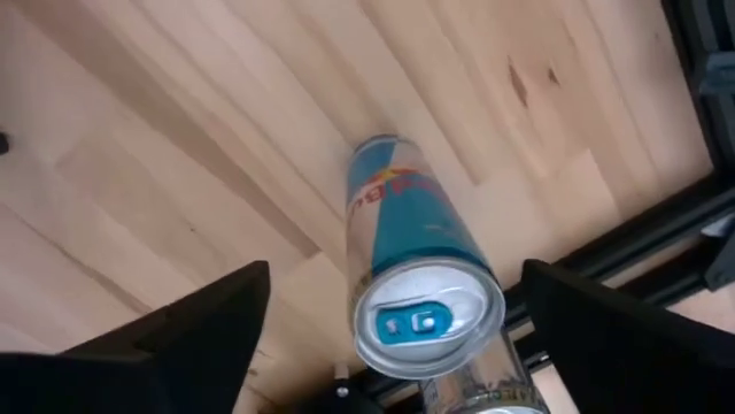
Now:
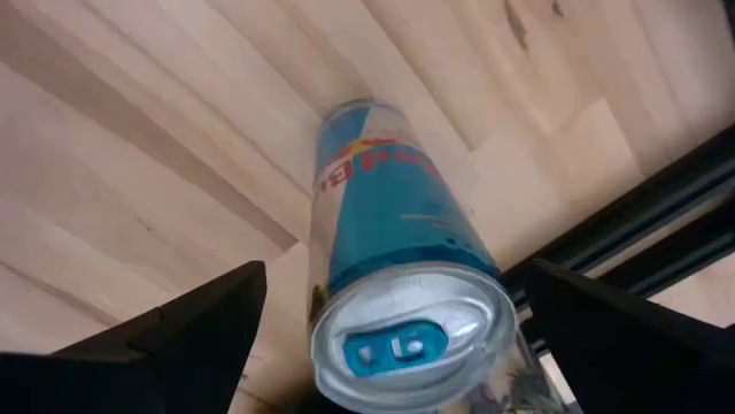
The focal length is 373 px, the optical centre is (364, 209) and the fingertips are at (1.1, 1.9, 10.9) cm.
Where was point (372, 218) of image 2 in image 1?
[403, 227]
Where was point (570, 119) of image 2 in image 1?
[560, 166]
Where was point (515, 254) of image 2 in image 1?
[511, 276]
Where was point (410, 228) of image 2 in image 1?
[430, 234]
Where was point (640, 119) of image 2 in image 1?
[619, 170]
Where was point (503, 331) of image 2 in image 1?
[493, 319]
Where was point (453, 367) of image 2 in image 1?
[454, 345]
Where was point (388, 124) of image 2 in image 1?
[411, 158]
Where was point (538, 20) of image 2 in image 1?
[537, 84]
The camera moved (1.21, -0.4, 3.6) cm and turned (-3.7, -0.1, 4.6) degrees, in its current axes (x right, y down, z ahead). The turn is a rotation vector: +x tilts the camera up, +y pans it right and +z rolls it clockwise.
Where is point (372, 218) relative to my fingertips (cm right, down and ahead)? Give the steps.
Same point in image 1: (403, 227)
Lens distortion: small
Corrected for the turn = (403, 227) rotated by (3.7, 0.1, -4.6) degrees = (404, 200)
Shift in x = 404 − 372 = 32 px
Pixels from centre = 404 − 364 = 40 px
Depth = (focal length × move right − pixels from centre × move ahead) / shift = (373 × 1.21 − 40 × 3.6) / 32 = (451.33 − 144) / 32 = 307.33 / 32 = 9.6 cm
Right of the camera = (x − centre x) × depth / focal length = (372 − 364) × 9.6 / 373 = 0.2 cm
Down from the camera = (y − centre y) × depth / focal length = (218 − 209) × 9.6 / 373 = 0.2 cm
Offset = (right, down, depth) − fingertips = (0.2, 0.2, 9.6) − (1.1, 1.9, 10.9) = (-0.9, -1.7, -1.3) cm
Would the fingertips close on that exact spot? no
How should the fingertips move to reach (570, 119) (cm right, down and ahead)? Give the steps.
Same point in image 1: (560, 166)
Lens distortion: small
Corrected for the turn = (560, 166) rotated by (3.7, 0.1, -4.6) degrees = (558, 125)
Shift in x = 558 − 570 = -12 px
Pixels from centre = 558 − 364 = 194 px
Depth = (focal length × move right − pixels from centre × move ahead) / shift = (373 × 1.21 − 194 × 3.6) / (-12) = (451.33 − 698.4) / (-12) = -247.07 / (-12) = 20.6 cm
Right of the camera = (x − centre x) × depth / focal length = (570 − 364) × 20.6 / 373 = 11.4 cm
Down from the camera = (y − centre y) × depth / focal length = (119 − 209) × 20.6 / 373 = -5.0 cm
Offset = (right, down, depth) − fingertips = (11.4, -5.0, 20.6) − (1.1, 1.9, 10.9) = (10.3, -6.9, 9.7) cm
Would the fingertips close on that exact spot? no
